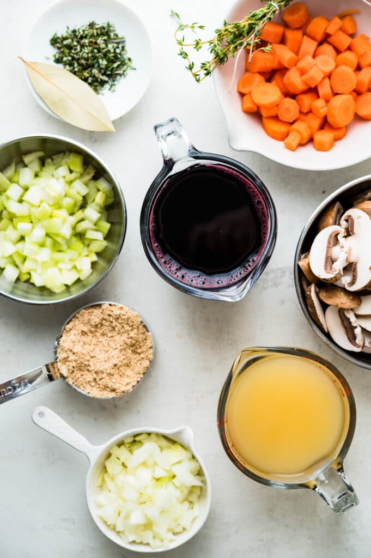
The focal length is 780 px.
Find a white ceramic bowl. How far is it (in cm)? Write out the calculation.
Position in the image: (97, 467)
Opposite edges: (32, 413), (203, 524)
Span in the image = sqrt((203 - 32)**2 + (524 - 413)**2) = 204 px
Real span ~ 15.6 cm
Depth = focal length * real span / span in the image = 780 * 15.6 / 204 = 59.6 cm
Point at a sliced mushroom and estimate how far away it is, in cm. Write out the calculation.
Position in the image: (324, 254)
Opposite edges: (323, 280), (328, 226)
Span in the image = sqrt((328 - 323)**2 + (280 - 226)**2) = 54 px
Real span ~ 3.8 cm
Depth = focal length * real span / span in the image = 780 * 3.8 / 54 = 54.9 cm
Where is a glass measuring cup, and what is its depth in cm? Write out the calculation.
Position in the image: (178, 169)
Opposite edges: (170, 119), (233, 300)
Span in the image = sqrt((233 - 170)**2 + (300 - 119)**2) = 192 px
Real span ~ 14.0 cm
Depth = focal length * real span / span in the image = 780 * 14.0 / 192 = 56.9 cm
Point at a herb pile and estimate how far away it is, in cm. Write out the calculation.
Position in the image: (92, 54)
Opposite edges: (53, 36), (127, 70)
Span in the image = sqrt((127 - 53)**2 + (70 - 36)**2) = 81 px
Real span ~ 6.5 cm
Depth = focal length * real span / span in the image = 780 * 6.5 / 81 = 62.6 cm
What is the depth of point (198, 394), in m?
0.63
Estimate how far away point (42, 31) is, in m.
0.62
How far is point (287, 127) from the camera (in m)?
0.60
